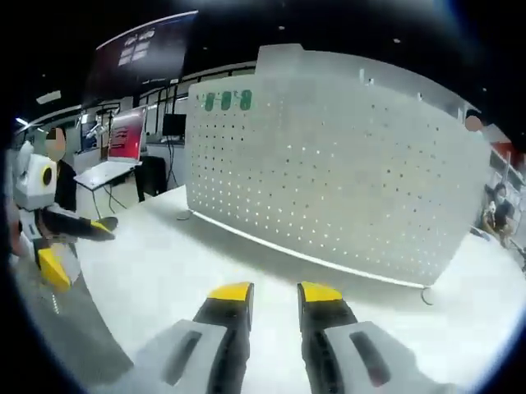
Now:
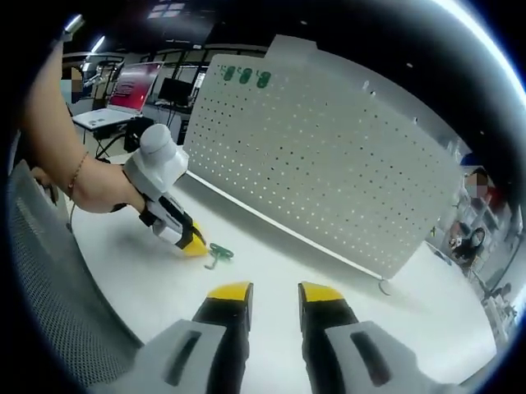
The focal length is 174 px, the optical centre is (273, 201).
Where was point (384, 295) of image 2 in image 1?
[426, 305]
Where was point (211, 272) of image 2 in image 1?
hidden
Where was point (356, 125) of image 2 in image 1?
[362, 123]
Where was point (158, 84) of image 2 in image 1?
[159, 121]
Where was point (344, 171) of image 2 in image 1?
[361, 182]
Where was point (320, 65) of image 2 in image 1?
[311, 65]
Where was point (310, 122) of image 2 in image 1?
[308, 133]
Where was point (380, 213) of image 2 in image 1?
[412, 220]
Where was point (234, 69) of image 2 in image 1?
[212, 94]
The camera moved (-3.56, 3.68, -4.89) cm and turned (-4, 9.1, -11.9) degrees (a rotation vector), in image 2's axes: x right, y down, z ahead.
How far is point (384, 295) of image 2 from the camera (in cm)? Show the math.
Same point in image 1: (426, 305)
Lens distortion: too large to triangulate
Depth ≈ 32.6 cm
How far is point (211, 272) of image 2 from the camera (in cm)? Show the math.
Same point in image 1: hidden, so can't triangulate
Depth ≈ 24.6 cm
